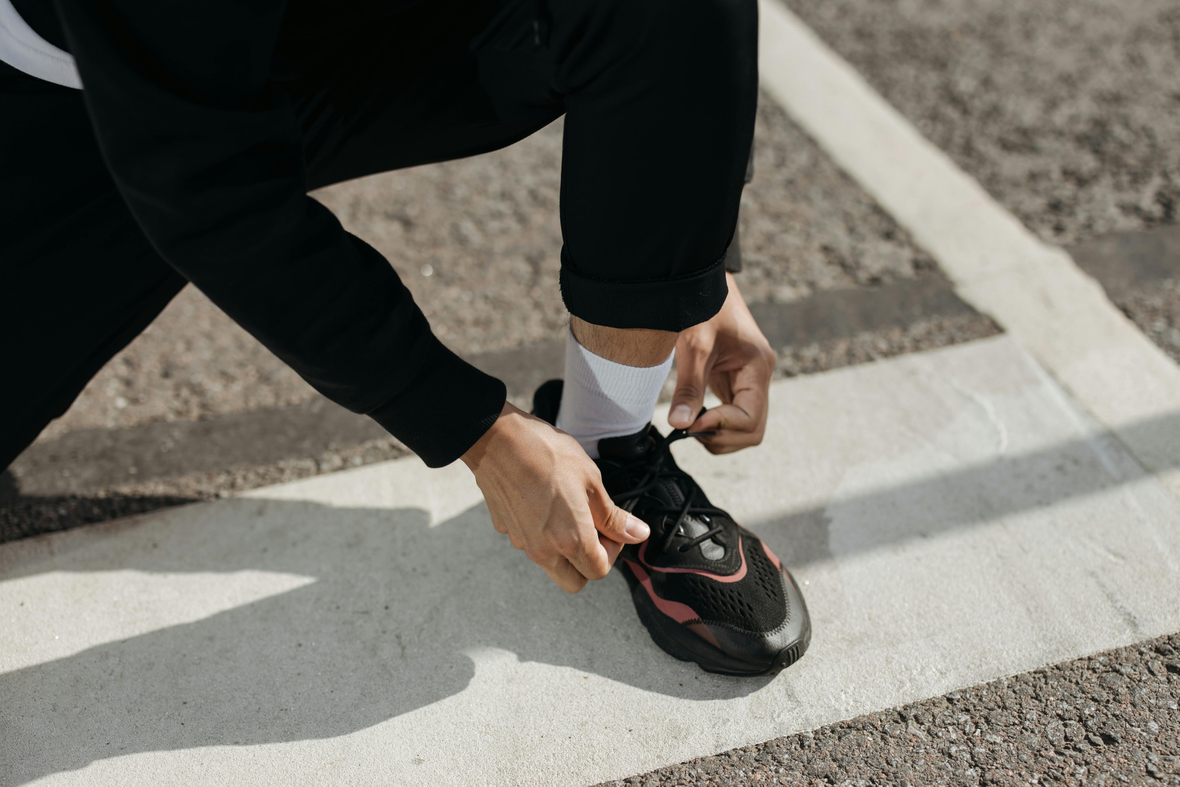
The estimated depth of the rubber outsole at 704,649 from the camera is 889 millimetres.
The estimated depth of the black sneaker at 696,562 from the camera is 902 millimetres.
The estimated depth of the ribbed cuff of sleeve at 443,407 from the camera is 772 millimetres.
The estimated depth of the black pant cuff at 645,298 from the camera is 788 millimetres.
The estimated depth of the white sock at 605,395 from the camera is 878 millimetres.
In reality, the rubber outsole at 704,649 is 117 millimetres wide.
